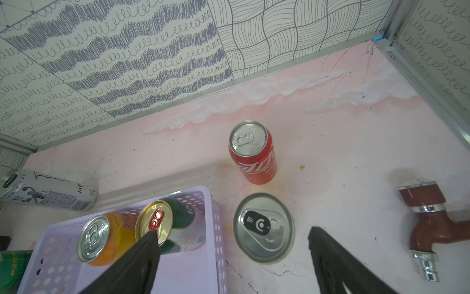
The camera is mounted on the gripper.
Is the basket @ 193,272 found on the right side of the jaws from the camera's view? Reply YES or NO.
NO
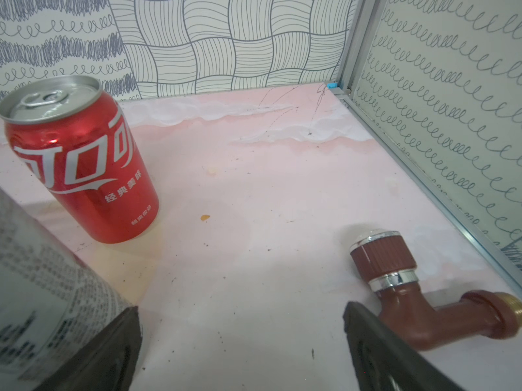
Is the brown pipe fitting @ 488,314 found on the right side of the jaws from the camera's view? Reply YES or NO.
YES
